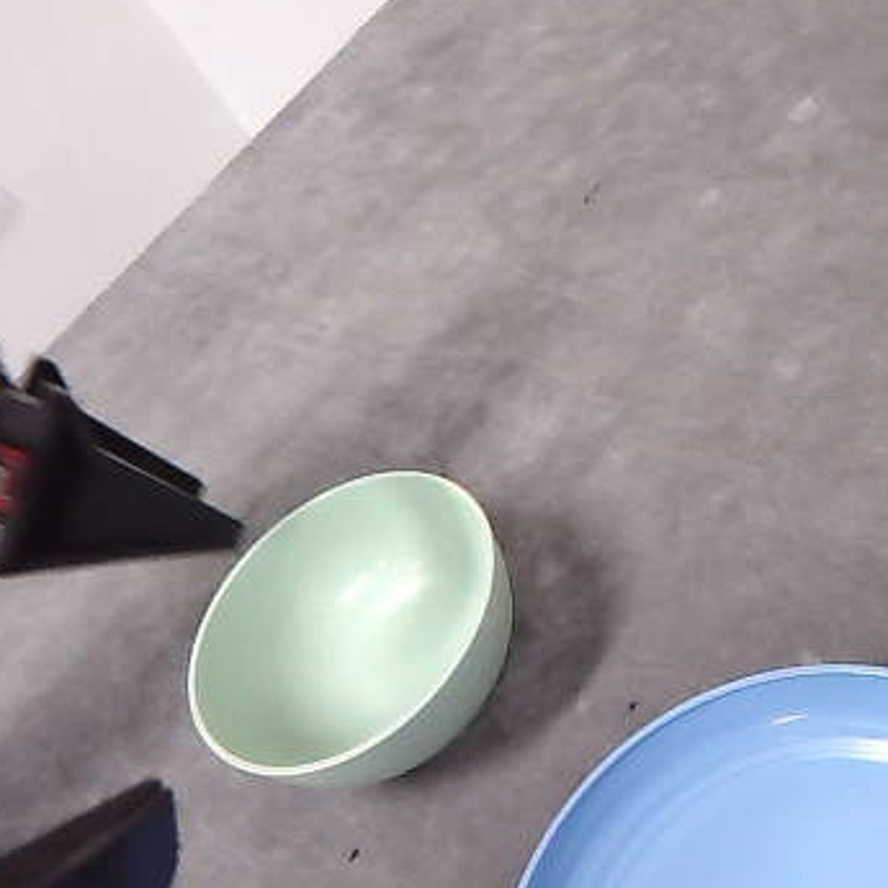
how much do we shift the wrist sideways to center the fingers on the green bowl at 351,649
left 0.111 metres
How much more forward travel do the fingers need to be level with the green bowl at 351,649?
approx. 0.355 metres
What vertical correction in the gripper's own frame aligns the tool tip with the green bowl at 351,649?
down 0.160 metres
